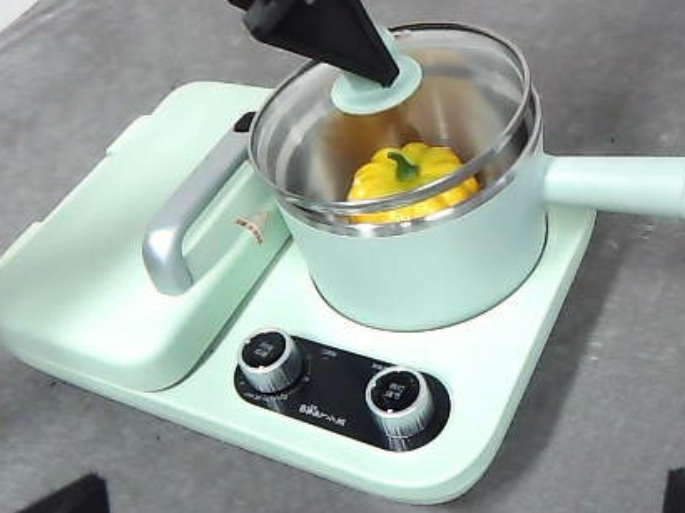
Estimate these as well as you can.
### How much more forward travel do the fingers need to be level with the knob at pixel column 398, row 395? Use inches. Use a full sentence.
Ignoring sideways offset, the knob at pixel column 398, row 395 is ahead of the fingertips along the tool axis by 9.8 in.

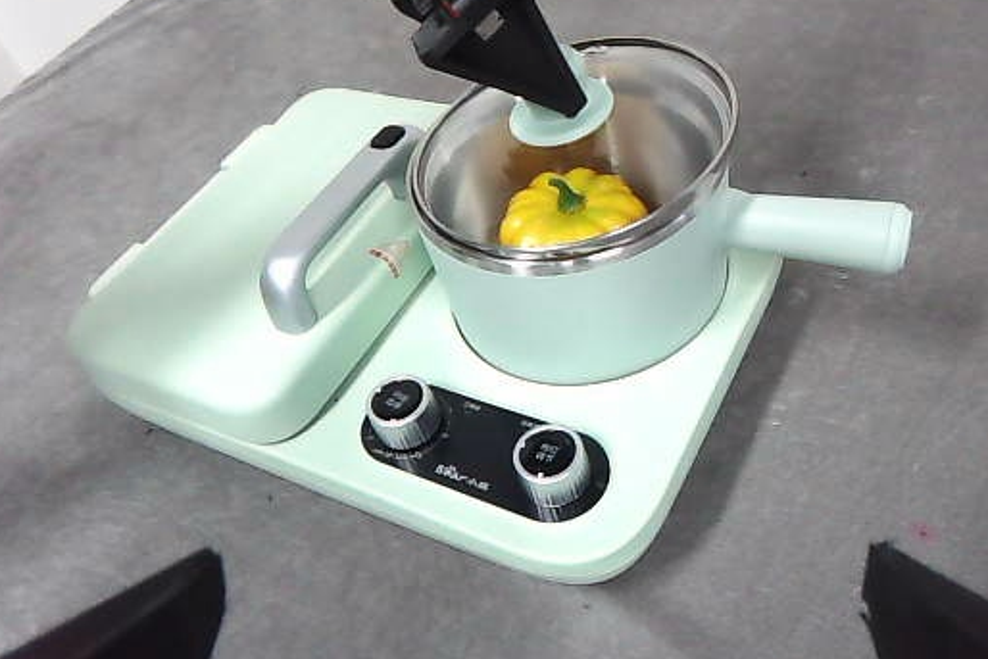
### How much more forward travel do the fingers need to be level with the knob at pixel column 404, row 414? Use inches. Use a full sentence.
Ignoring sideways offset, the knob at pixel column 404, row 414 is ahead of the fingertips along the tool axis by 11.1 in.

